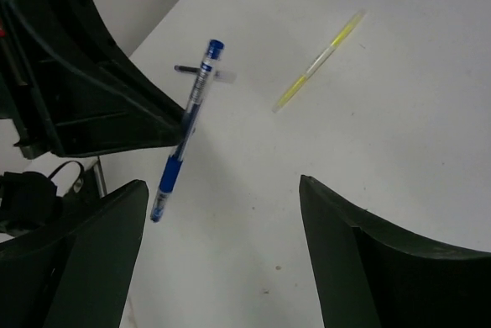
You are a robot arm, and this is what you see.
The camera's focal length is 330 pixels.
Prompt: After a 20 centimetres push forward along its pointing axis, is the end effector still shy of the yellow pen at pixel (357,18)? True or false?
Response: True.

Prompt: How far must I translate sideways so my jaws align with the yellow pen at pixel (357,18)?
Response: 148 millimetres to the right.

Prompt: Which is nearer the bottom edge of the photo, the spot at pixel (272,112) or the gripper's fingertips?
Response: The gripper's fingertips.

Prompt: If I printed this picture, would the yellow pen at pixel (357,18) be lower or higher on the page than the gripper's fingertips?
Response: Higher.

